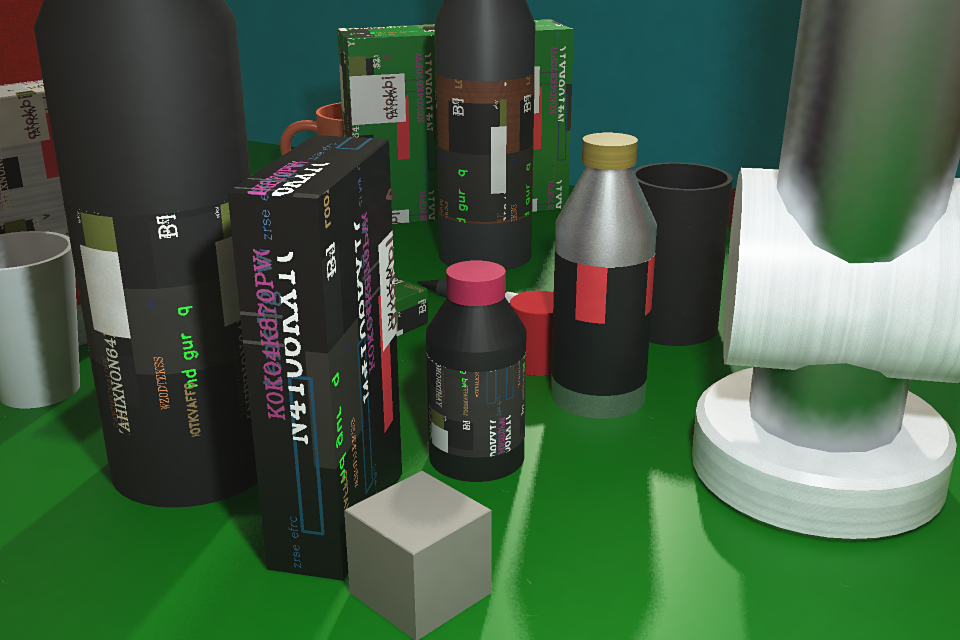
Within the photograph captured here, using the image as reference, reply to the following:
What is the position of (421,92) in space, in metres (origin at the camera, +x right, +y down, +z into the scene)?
(-0.050, -0.194, 0.897)

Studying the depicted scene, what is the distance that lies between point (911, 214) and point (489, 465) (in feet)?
0.782

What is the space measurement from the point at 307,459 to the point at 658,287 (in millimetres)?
316

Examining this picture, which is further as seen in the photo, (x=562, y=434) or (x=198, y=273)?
(x=562, y=434)

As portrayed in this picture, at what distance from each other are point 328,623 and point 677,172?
407 millimetres

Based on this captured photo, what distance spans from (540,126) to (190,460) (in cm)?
52.0

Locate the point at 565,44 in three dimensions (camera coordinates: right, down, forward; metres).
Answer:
(0.074, -0.240, 0.914)

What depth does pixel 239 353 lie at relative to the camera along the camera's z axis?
0.518 meters

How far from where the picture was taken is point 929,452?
1.675 ft

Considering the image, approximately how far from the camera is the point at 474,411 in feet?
1.755

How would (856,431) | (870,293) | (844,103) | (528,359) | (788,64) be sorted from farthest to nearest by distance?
(788,64) > (528,359) > (856,431) > (870,293) > (844,103)

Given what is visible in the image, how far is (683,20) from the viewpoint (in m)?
1.174

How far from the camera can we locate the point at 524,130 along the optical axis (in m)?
0.799

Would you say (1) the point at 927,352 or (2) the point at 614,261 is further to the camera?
(2) the point at 614,261

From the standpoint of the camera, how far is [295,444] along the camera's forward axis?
1.483 feet

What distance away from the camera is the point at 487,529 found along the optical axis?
1.485ft

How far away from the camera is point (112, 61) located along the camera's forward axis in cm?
44.1
